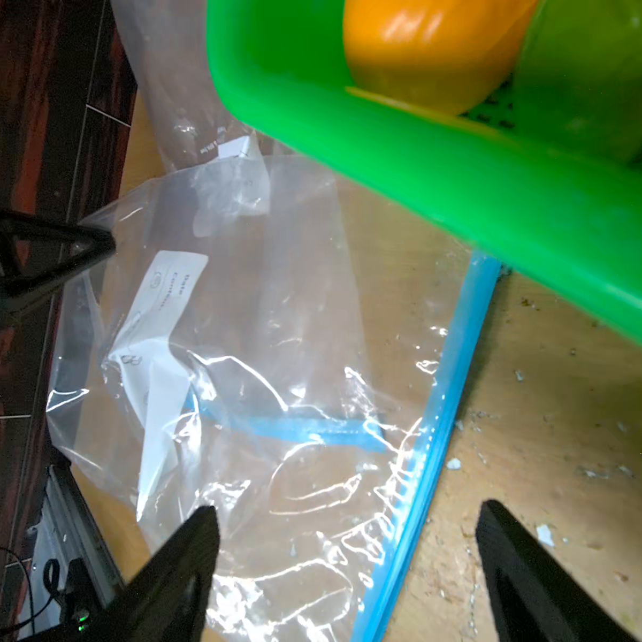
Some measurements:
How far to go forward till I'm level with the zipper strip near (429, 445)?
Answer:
0.055 m
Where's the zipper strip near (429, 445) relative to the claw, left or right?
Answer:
right
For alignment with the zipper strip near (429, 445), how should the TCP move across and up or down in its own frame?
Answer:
right by 0.039 m, then down by 0.028 m
